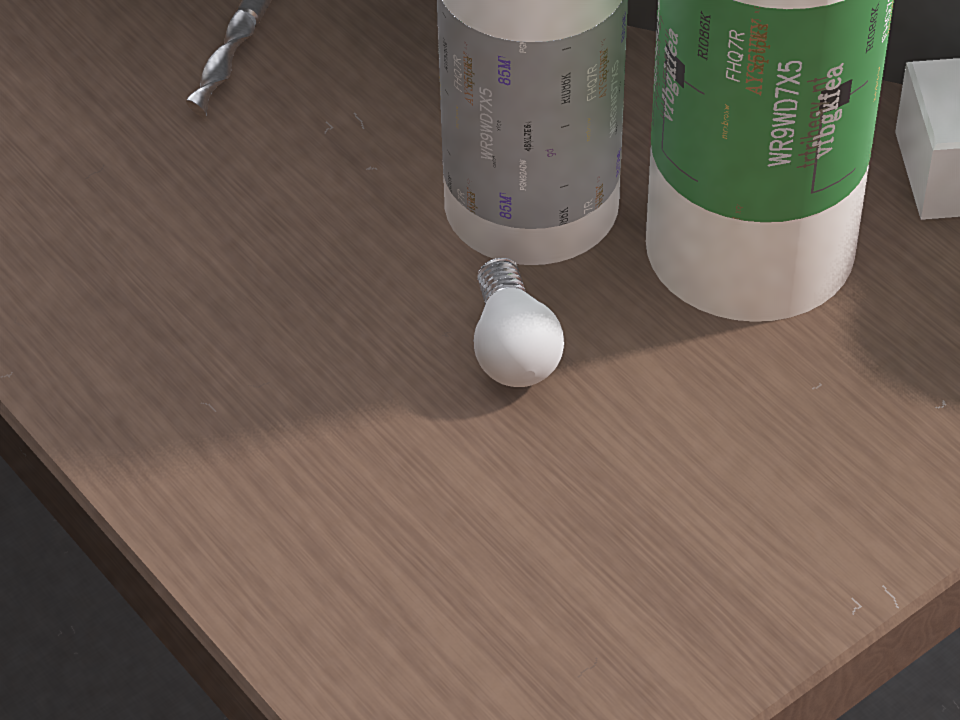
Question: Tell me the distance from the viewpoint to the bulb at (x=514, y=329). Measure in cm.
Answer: 65.6 cm

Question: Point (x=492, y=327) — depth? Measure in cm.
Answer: 65.8 cm

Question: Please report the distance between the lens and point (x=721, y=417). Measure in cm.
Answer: 66.5 cm

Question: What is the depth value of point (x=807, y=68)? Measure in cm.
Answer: 61.6 cm

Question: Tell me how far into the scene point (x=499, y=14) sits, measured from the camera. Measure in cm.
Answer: 63.3 cm

